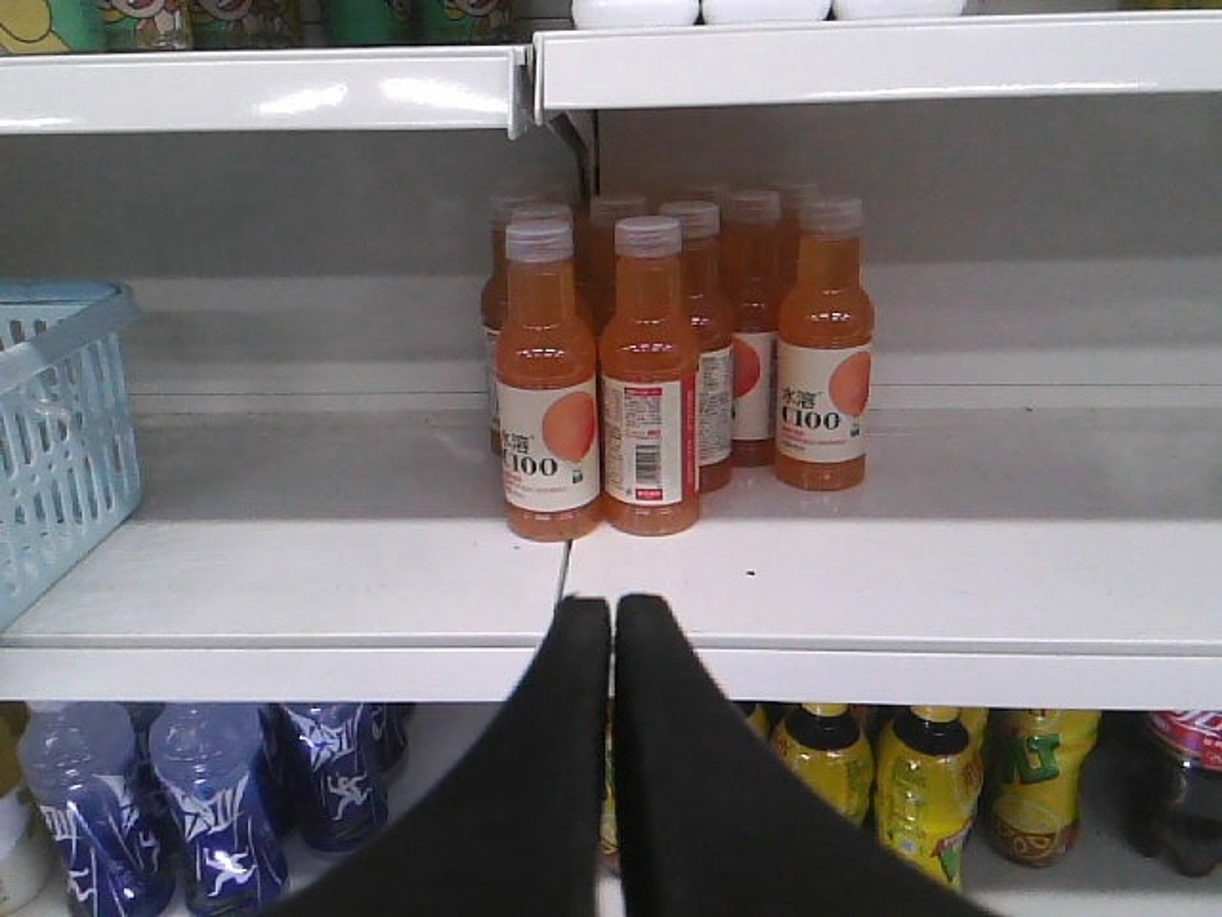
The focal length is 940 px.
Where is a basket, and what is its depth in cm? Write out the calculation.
Pixel: (69, 467)
Edge pixels: (70, 283), (70, 568)
Size in the image = 568 − 283 = 285 px
Real size ≈ 18.7 cm
Depth = focal length × real size / size in the image = 940 × 18.7 / 285 = 61.7 cm
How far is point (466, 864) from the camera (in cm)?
6.3
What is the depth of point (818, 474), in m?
0.65
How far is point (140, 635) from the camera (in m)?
0.52
